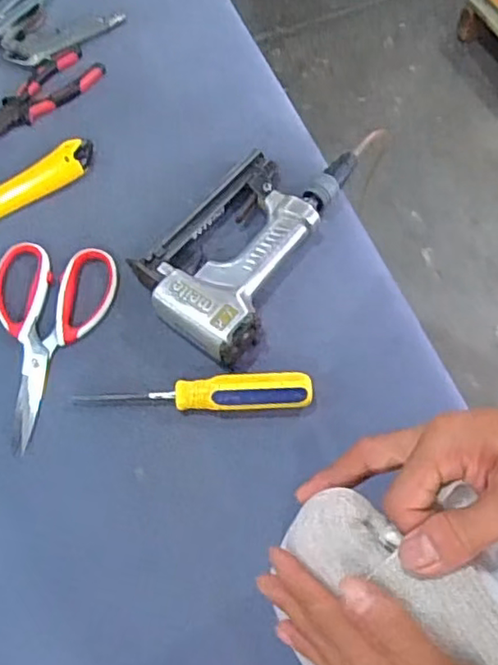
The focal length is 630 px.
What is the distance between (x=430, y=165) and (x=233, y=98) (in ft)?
3.507

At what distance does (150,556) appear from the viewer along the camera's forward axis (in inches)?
19.08

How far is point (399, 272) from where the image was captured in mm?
1460

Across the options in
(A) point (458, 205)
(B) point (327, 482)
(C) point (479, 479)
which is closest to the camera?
(C) point (479, 479)

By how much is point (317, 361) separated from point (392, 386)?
2.76 inches

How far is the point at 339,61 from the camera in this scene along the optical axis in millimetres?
1732

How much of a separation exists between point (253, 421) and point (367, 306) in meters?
0.162

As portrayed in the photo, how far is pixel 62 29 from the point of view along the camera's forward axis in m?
0.702

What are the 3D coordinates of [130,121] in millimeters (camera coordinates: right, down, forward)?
(-125, -224, 661)

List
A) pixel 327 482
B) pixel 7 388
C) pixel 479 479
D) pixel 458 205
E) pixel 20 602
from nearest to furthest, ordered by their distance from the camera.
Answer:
1. pixel 479 479
2. pixel 327 482
3. pixel 20 602
4. pixel 7 388
5. pixel 458 205

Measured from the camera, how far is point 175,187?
642 millimetres

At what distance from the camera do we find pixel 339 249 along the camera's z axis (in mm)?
619

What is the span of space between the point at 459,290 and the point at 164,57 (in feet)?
3.247

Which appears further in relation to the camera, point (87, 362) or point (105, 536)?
point (87, 362)

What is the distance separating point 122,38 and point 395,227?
94.9 centimetres

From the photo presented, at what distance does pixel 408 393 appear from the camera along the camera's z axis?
1.835ft

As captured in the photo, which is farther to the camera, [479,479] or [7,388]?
[7,388]

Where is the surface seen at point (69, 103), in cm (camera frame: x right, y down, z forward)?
(-19.0, -24.2, 66.1)

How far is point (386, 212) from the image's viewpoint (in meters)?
1.520

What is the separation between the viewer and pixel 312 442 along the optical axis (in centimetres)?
53.1

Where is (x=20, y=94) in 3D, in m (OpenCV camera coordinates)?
(-0.240, -0.250, 0.656)

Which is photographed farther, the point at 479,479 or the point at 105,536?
the point at 105,536

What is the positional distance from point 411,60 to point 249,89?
1264 mm
